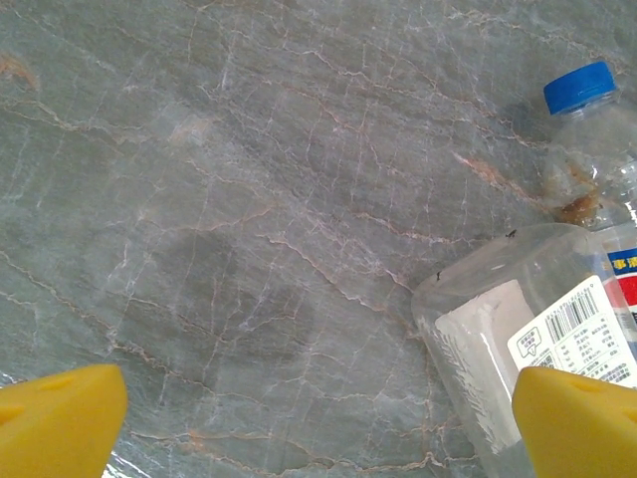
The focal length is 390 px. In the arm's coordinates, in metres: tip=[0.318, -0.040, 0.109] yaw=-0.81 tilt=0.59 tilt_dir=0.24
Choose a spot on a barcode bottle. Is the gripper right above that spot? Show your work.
Barcode bottle: at (518, 339)
Spot straight below the gripper: (255, 323)
Offset right in the image ≈ 0.106 m
Offset up in the image ≈ -0.006 m
Image right, in the arm's axes = (cos(yaw), sin(yaw)) = (cos(-0.81), sin(-0.81)) = (0.689, -0.724)
Image up, in the arm's axes = (-sin(yaw), cos(yaw)) = (0.724, 0.689)
Move = offset right × image right + offset up × image up = 0.106 × (0.689, -0.724) + (-0.006) × (0.724, 0.689) = (0.069, -0.081) m
Target = tip + move = (0.318, -0.040) + (0.069, -0.081) = (0.387, -0.121) m
Length of the move = √(0.069² + (-0.081)²) = 0.106 m
Lined up (within 0.02 m)? 0.106 ≥ 0.02, so no
